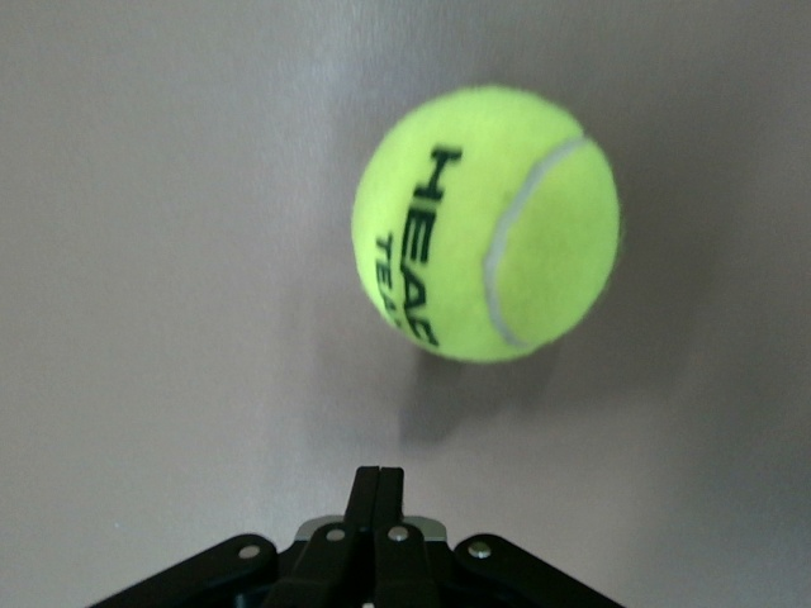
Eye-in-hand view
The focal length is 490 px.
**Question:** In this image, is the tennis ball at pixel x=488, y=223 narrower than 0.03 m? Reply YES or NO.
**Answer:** NO.

